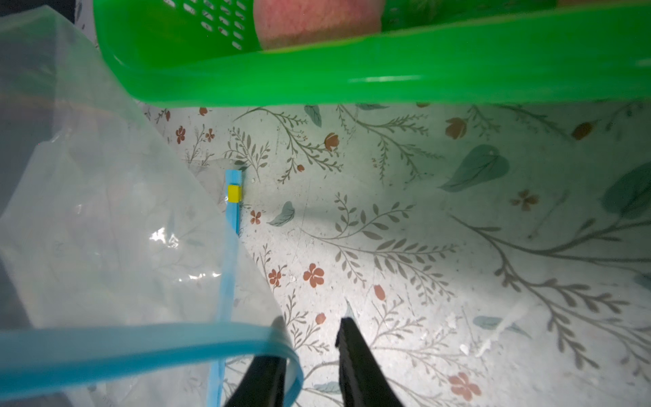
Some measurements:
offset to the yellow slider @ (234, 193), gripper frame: Left: 7.3 centimetres, up: 0.3 centimetres and forward: 11.8 centimetres
